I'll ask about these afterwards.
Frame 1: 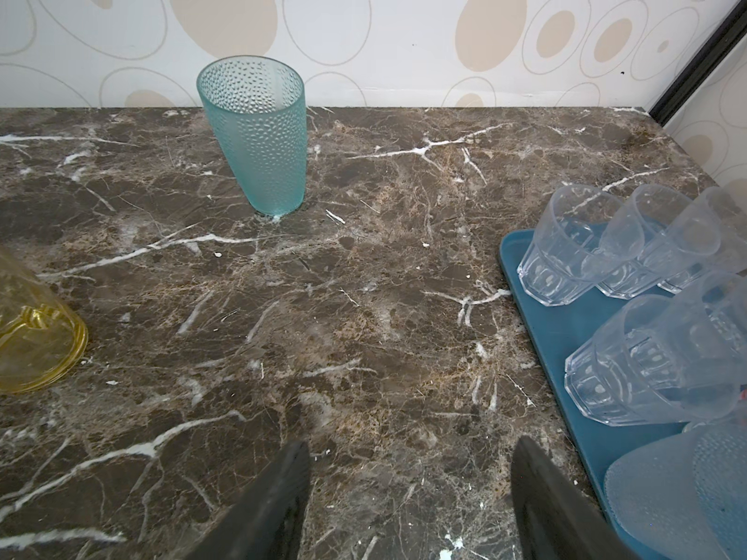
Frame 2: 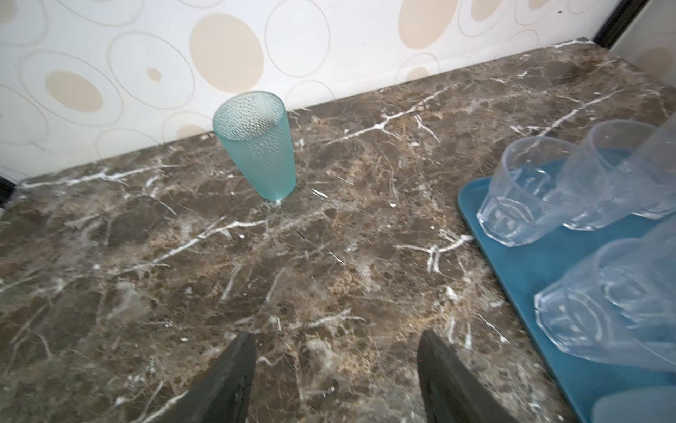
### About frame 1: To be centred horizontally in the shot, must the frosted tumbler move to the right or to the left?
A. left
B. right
B. right

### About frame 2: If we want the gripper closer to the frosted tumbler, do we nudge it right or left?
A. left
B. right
A. left

